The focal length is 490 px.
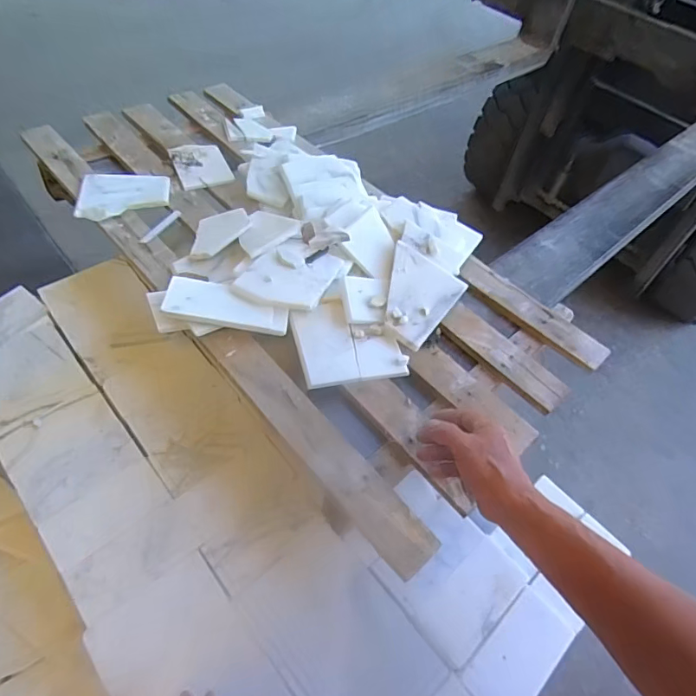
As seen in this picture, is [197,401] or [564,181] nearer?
[197,401]

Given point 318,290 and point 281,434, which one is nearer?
point 281,434

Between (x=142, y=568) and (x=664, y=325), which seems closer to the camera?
(x=142, y=568)

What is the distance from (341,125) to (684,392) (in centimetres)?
171.5

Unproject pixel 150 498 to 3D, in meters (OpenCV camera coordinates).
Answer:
(-0.269, 0.204, 0.662)

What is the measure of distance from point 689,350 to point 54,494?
233.6 cm

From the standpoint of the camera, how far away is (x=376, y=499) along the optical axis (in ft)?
1.80

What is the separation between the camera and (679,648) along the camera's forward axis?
0.34 metres

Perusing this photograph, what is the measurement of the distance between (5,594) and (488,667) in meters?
0.67

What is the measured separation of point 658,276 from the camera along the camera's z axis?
2014mm

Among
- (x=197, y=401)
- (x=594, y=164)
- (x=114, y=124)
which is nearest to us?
(x=197, y=401)

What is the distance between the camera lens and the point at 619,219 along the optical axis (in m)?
1.03

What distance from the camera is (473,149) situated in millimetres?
2382

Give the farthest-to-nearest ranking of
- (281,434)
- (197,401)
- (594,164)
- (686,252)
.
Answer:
(594,164) → (686,252) → (197,401) → (281,434)

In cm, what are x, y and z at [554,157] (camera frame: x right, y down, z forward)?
(94.6, -87.5, 222.9)

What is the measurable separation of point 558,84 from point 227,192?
1650 millimetres

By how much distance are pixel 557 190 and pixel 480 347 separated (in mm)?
1973

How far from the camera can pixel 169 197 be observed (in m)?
0.85

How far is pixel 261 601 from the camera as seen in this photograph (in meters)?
0.60

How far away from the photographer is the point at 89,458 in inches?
26.99

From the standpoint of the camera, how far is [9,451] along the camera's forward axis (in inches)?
26.67

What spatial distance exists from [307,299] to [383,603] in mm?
403

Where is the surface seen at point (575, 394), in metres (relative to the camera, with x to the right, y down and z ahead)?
(0.838, 0.171, 1.793)
